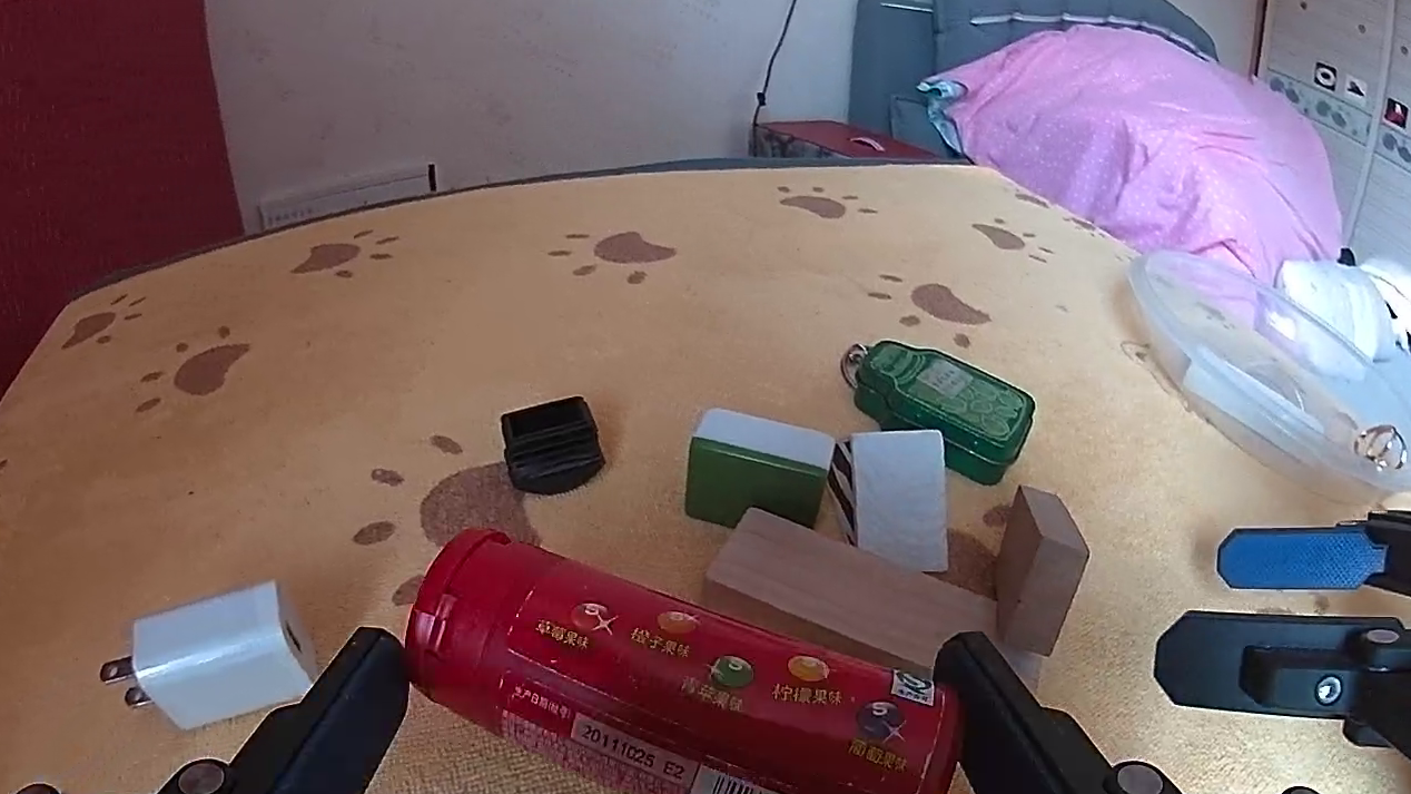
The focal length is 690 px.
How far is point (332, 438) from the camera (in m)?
0.23
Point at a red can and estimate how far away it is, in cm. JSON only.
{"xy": [780, 744], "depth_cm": 9.1}
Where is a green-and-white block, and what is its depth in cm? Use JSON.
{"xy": [743, 462], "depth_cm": 18.8}
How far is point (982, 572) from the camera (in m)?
0.19
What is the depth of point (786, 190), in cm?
44.2
